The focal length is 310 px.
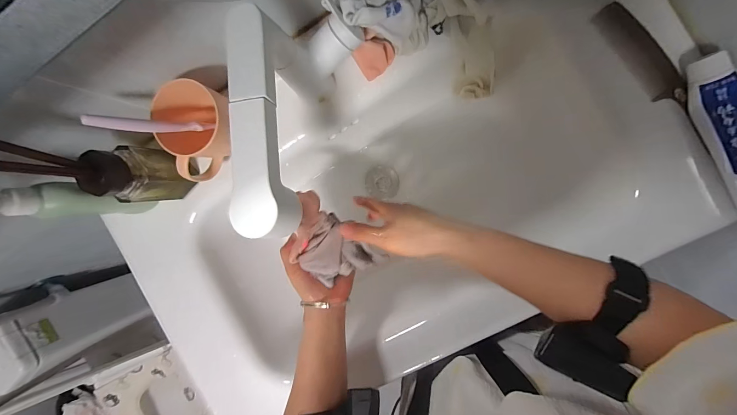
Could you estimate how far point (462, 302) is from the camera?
1.406ft

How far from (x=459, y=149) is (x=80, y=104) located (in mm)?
481

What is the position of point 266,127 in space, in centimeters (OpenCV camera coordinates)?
(-7.5, -5.8, 22.7)

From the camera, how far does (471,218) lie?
517 mm

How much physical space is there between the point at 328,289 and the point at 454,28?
0.354 meters

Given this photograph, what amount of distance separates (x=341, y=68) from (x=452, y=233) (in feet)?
0.838

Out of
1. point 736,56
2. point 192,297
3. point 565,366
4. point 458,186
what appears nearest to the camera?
point 565,366

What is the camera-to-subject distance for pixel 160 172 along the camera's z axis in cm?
40.4

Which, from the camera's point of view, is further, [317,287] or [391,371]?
[391,371]

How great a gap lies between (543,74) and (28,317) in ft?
3.478

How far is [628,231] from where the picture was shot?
38.5 cm

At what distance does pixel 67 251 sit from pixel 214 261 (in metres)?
0.528

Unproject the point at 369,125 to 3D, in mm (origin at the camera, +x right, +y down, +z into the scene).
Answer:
(1, -136, 520)

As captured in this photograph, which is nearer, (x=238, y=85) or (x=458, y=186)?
(x=238, y=85)

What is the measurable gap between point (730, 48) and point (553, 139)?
0.578 feet

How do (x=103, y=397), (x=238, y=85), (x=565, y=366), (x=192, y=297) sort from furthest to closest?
1. (x=103, y=397)
2. (x=192, y=297)
3. (x=565, y=366)
4. (x=238, y=85)

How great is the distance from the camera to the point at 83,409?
1212 mm

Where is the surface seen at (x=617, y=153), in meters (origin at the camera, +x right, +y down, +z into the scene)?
(0.306, -0.067, 0.383)

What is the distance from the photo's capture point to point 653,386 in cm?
21.7

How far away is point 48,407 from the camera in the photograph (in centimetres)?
118.4

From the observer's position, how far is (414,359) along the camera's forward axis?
0.423 meters

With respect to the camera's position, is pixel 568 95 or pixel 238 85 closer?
pixel 238 85

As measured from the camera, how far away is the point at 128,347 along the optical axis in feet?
3.851
